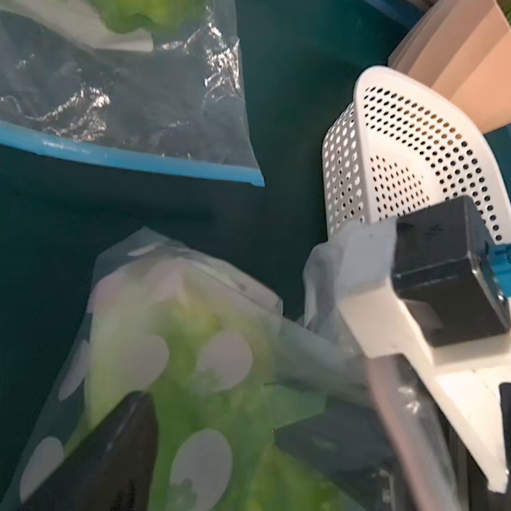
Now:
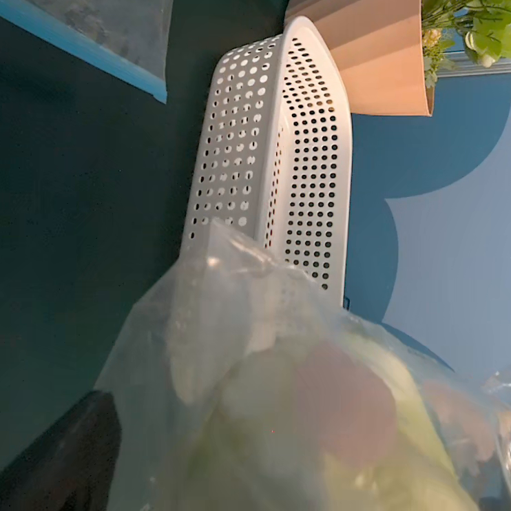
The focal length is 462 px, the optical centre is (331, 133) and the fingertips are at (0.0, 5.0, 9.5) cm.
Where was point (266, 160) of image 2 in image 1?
[368, 198]
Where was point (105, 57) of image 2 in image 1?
[199, 167]
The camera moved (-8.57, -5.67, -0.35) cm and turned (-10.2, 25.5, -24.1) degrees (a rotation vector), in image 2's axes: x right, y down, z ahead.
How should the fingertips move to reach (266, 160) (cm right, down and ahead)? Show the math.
Match in image 1: (368, 198)
Lens distortion: small
Without the rotation = (368, 198) rotated by (10.2, -25.5, 24.1) degrees = (146, 83)
Disparity in x = 146 - 266 = -120 px
Pixels from centre = 146 - 331 = -185 px
Depth = (focal length × move right - pixels from centre × move ahead) / disparity = (462 × (-8.57) - (-185) × (-0.35)) / (-120) = (-3959.34 - 64.75) / (-120) = -4024.09 / (-120) = 33.5 cm
Right of the camera ≈ -4.7 cm
Down from the camera ≈ 1.8 cm
From the fingertips = (right, down, depth) - fingertips = (-4.7, 1.8, 33.5) - (0.0, 5.0, 9.5) = (-4.7, -3.2, 24.0) cm
If I closed now, would that point be between the fingertips? no
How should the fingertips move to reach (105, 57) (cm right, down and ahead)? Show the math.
Match in image 1: (199, 167)
Lens distortion: small
Without the rotation = (199, 167) rotated by (10.2, -25.5, 24.1) degrees = (-58, -43)
Disparity in x = -58 - 105 = -163 px
Pixels from centre = -58 - 331 = -389 px
Depth = (focal length × move right - pixels from centre × move ahead) / disparity = (462 × (-8.57) - (-389) × (-0.35)) / (-163) = (-3959.34 - 136.15) / (-163) = -4095.49 / (-163) = 25.1 cm
Right of the camera ≈ -12.3 cm
Down from the camera ≈ -3.9 cm
From the fingertips = (right, down, depth) - fingertips = (-12.3, -3.9, 25.1) - (0.0, 5.0, 9.5) = (-12.3, -8.9, 15.6) cm
If I closed now, would that point be between the fingertips? no
